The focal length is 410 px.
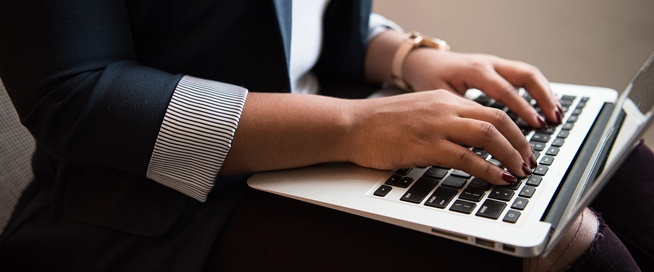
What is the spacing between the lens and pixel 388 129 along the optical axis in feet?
1.60

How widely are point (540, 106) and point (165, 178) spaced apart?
56 centimetres

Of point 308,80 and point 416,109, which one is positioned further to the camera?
point 308,80

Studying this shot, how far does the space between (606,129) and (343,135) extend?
34 centimetres

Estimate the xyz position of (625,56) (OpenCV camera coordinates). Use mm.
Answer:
(873, -233, 1184)

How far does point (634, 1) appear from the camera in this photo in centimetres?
112

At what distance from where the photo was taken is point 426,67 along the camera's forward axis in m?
0.78

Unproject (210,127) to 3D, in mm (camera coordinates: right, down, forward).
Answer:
(-135, -10, 470)

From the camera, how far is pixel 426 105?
0.49 metres

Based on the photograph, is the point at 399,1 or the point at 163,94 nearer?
the point at 163,94

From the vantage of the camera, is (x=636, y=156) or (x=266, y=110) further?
(x=636, y=156)

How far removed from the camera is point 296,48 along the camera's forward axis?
71 cm

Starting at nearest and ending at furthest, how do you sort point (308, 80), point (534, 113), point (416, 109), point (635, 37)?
point (416, 109) → point (534, 113) → point (308, 80) → point (635, 37)

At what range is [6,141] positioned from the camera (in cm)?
68

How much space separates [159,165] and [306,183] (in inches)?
7.0

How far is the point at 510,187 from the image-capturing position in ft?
1.40

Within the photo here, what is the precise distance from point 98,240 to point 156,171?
153 millimetres

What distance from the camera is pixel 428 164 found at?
47 cm

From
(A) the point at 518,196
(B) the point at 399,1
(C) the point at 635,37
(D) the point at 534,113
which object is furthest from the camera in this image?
(B) the point at 399,1

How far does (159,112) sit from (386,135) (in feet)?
0.87

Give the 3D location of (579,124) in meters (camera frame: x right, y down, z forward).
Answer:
(0.37, -0.02, 0.59)

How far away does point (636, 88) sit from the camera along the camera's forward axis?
503 mm

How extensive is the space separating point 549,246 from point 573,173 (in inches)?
5.6
